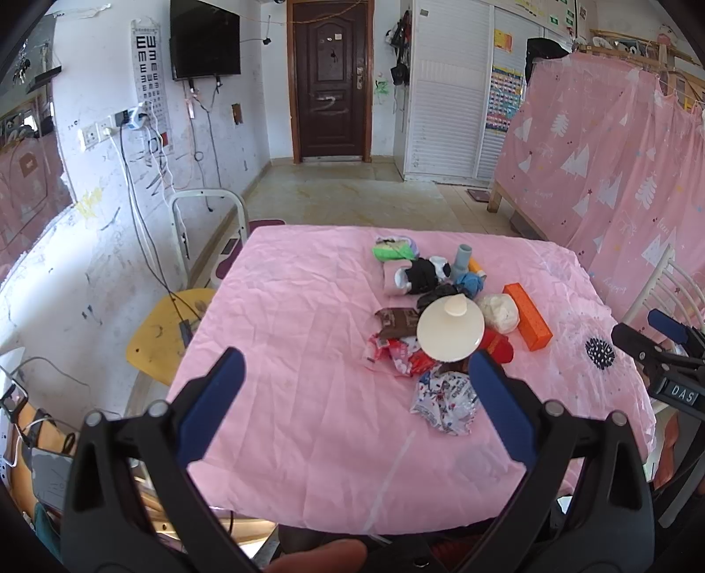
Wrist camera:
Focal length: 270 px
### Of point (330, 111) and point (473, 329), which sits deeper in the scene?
Point (330, 111)

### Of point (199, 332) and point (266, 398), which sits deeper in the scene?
Point (199, 332)

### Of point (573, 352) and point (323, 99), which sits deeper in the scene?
Point (323, 99)

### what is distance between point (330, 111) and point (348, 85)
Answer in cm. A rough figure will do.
37 cm

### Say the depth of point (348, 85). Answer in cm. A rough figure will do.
242 cm

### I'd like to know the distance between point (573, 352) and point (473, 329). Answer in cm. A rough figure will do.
16 cm

